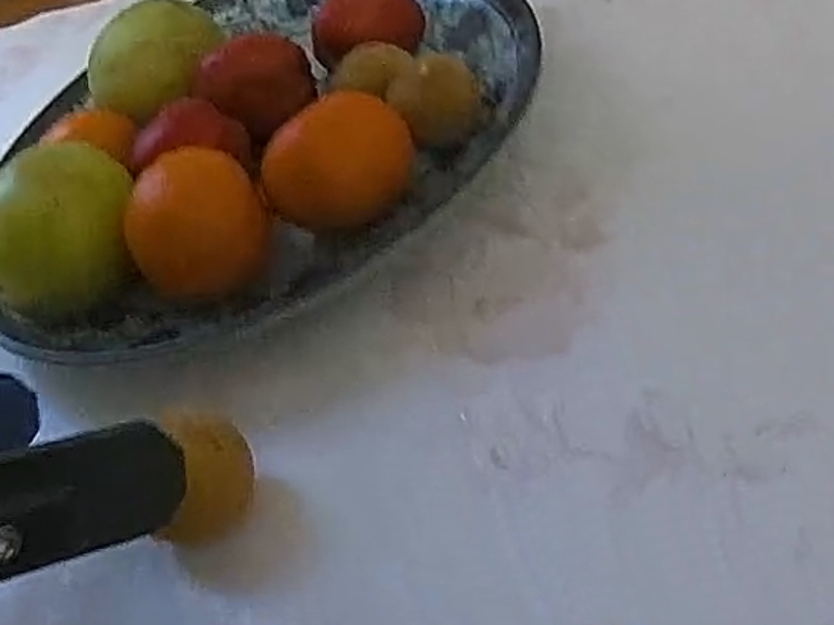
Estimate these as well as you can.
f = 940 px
Input: Should a gripper that must stay clear of the green apple at (145, 55) avoid moving right from the orange at (340, 164), as seen by the camera?
Output: No
Input: Which way would you flick the green apple at (145, 55), right or left from the camera's view, to widen its gap to the orange at (340, 164)?
Output: Left
Input: To slide the red apple at (256, 76) away from the centre of the photo, which side of it should I push, right or left?
Output: Right
Input: Suppose you tipped the photo onto its side so its top edge faced right. Which of the small yellow fruit at (221, 473) or the orange at (340, 164) would sit nearer the right edge?
Output: The orange
